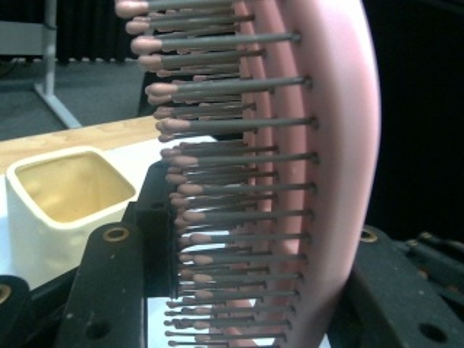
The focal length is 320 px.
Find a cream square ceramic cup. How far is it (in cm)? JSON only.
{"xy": [70, 192], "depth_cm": 29.3}
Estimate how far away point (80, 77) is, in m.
2.094
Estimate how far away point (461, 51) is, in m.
0.772
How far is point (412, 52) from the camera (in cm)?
83.1
